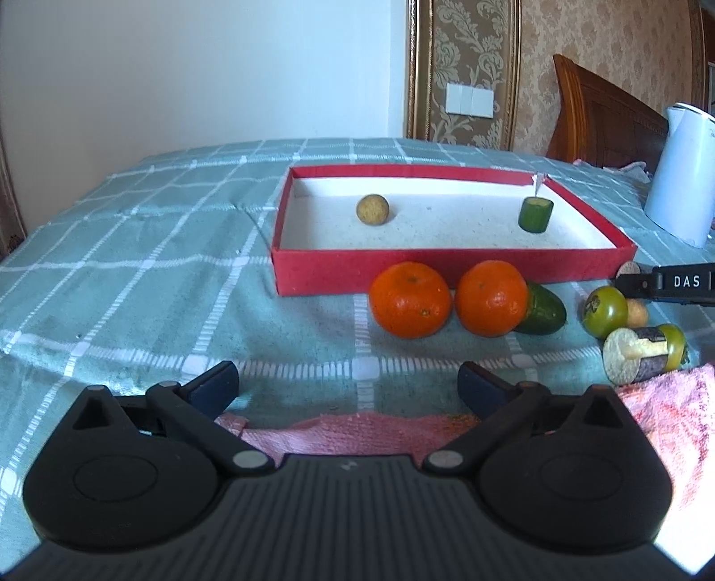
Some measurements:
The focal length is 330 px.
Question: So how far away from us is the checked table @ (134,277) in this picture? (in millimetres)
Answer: 226 mm

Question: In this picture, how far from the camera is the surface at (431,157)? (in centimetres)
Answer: 52.9 cm

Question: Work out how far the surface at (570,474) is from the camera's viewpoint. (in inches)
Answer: 1.8 in

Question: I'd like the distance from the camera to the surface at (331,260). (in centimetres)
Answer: 19.2 cm

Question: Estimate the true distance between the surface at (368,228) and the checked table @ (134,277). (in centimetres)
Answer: 20.2 cm

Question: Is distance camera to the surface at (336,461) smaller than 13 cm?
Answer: yes

